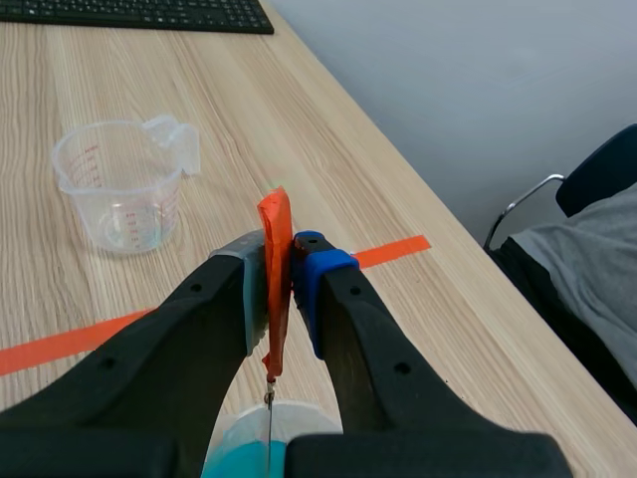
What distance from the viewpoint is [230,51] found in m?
0.623

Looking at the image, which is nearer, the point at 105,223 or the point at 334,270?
the point at 334,270

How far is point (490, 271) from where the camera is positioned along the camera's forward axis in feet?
1.435

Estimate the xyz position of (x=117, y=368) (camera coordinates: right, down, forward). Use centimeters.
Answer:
(-3.3, 2.1, 6.2)

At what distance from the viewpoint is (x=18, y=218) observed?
0.344 metres

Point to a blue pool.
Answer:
[238, 457]

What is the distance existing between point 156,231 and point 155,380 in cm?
29.2

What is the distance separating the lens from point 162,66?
0.553 m

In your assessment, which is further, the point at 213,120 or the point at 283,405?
the point at 213,120

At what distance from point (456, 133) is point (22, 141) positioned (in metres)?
0.781

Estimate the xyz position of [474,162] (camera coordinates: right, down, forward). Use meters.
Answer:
(0.349, -0.172, 0.905)

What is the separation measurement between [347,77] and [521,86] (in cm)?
35.3

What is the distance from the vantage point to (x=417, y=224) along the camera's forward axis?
18.14 inches

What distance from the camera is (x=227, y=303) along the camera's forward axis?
92 mm

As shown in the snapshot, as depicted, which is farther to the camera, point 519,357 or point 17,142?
point 17,142

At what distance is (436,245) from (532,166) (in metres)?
0.573

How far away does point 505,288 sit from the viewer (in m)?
0.425

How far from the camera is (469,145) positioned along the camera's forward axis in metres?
0.881
